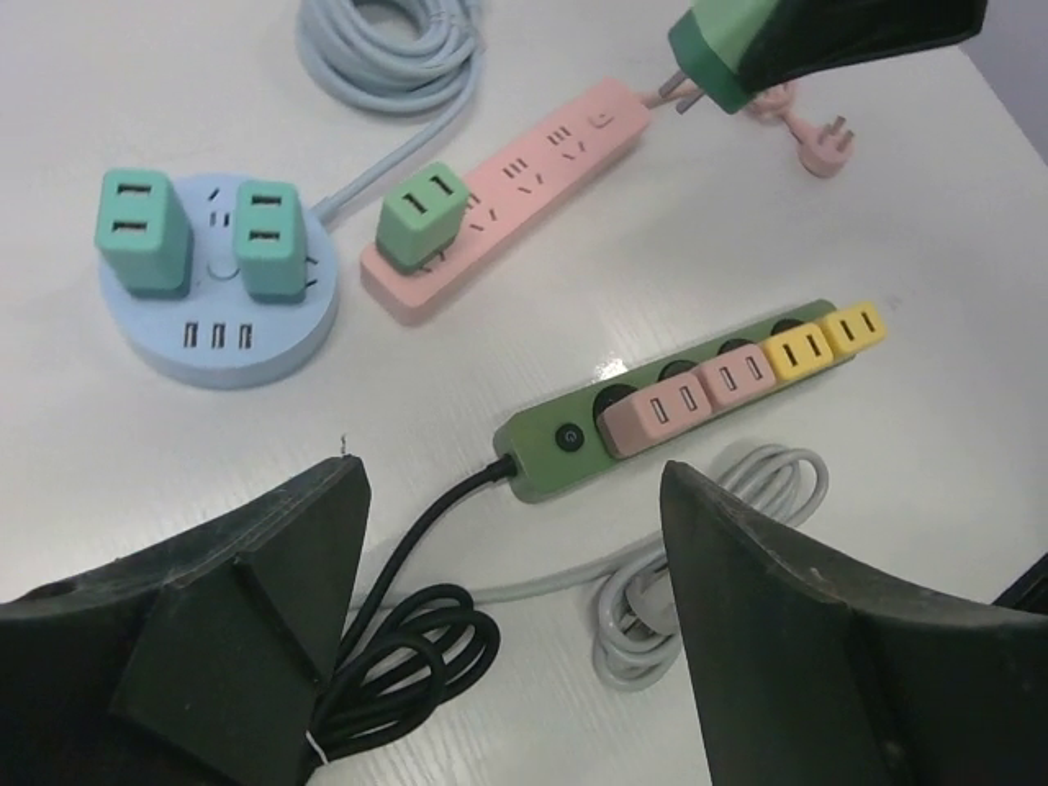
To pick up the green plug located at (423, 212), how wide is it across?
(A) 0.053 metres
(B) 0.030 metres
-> A
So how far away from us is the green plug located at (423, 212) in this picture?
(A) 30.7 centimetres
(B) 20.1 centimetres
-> A
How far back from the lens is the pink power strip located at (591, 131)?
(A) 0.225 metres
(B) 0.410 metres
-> B
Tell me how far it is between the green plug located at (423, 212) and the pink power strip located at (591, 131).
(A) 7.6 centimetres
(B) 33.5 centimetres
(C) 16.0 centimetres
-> C
